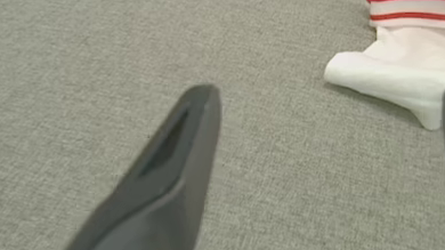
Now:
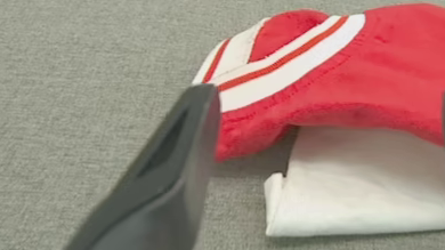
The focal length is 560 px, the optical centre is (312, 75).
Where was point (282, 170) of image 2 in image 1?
out of view
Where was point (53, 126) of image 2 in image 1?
[314, 84]
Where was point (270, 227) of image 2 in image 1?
out of view
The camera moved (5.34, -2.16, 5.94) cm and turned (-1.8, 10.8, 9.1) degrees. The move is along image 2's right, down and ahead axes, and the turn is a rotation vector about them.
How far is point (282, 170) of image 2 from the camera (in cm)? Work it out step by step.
In image 1: out of view, so can't triangulate
Depth ~ 22.6 cm
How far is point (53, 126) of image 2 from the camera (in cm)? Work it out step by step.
In image 1: (314, 84)
Lens distortion: small
Without the rotation = (314, 84) rotated by (1.8, -10.8, -9.1) degrees = (208, 74)
Shift in x = 208 - 53 = 155 px
Pixels from centre = 208 - 312 = -104 px
Depth = (focal length * move right - pixels from centre * move ahead) / shift = (560 * 5.34 - (-104) * 5.94) / 155 = (2990.4 - (-617.76)) / 155 = 3608.16 / 155 = 23.3 cm
